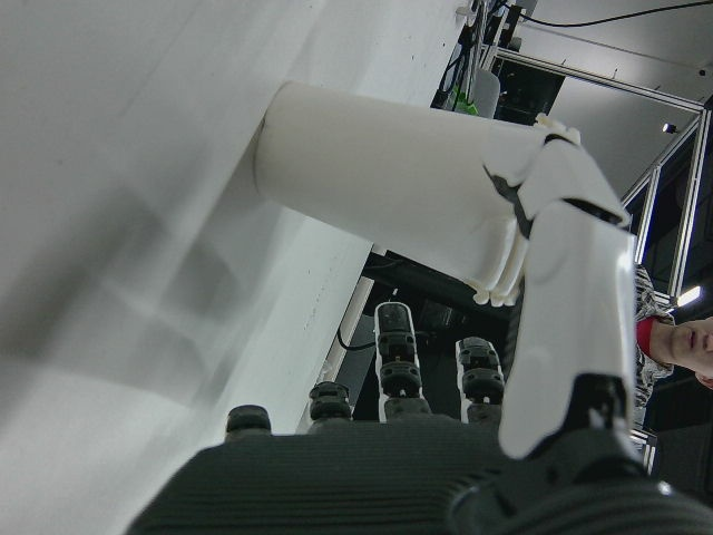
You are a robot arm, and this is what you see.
**Roughly how far is the point at <149, 469> from the white cups at <390, 188> in the actual scene (inches)? Digits only.**
6.1

**What is the depth value of the point at <391, 406> (inches)? Digits only.**
7.5

**I want to know how far the white cups at <390, 188> is from the camera. Report lengths in inches. Digits only.**
7.6

**From the point at <184, 140>, how far is the point at <391, 406> (inches)? Digits only.**
4.6

**Can you tell how far the point at <675, 340> is from the camera (inches)? Digits only.**
50.7

**Of the point at <93, 408> and the point at <282, 368>, is the latter farther from the camera? Answer yes or no.**
Yes.

